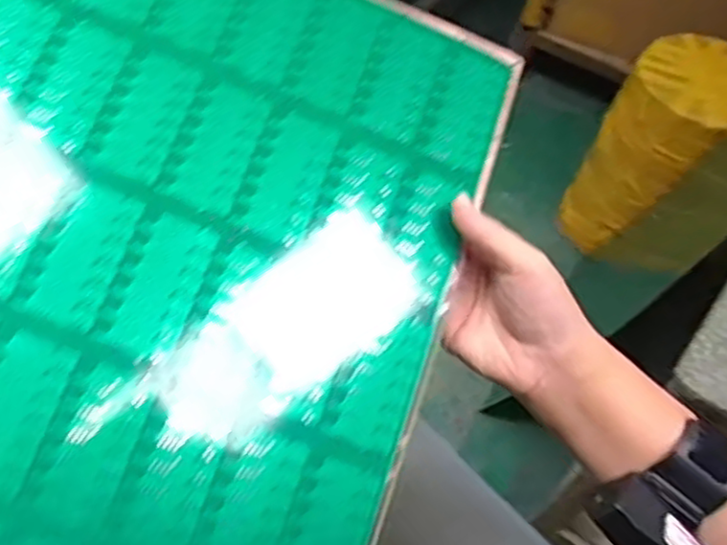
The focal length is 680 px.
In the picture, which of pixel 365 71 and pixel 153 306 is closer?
pixel 153 306

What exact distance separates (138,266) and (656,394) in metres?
0.30

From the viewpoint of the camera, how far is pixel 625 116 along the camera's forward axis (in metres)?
1.28

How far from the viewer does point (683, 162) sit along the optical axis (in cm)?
127.3

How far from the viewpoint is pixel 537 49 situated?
1.68 meters

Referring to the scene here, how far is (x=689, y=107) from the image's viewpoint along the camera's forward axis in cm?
122.5

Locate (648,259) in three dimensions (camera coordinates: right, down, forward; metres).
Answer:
(0.522, -0.020, 1.428)

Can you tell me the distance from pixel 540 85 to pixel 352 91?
4.402 feet

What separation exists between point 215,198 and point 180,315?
0.227ft

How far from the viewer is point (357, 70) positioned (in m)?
0.43

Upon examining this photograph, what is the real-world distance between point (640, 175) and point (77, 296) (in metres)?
1.19

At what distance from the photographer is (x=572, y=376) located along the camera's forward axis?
1.340 ft

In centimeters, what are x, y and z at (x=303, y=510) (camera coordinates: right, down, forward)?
(-3.2, 12.5, 35.1)

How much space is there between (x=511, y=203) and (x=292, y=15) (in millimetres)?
1173

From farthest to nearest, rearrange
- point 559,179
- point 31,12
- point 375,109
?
point 559,179, point 375,109, point 31,12

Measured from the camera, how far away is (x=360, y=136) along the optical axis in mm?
416

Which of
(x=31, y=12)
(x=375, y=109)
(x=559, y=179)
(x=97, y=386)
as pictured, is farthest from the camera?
(x=559, y=179)

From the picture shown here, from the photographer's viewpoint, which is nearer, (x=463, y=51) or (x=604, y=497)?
(x=604, y=497)

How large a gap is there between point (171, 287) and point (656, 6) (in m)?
1.60

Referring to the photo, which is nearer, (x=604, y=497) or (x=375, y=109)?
(x=604, y=497)

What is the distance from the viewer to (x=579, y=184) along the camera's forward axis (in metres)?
1.41

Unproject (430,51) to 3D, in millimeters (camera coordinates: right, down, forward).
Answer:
(38, -137, 453)

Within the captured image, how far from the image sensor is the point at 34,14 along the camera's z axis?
0.36 metres
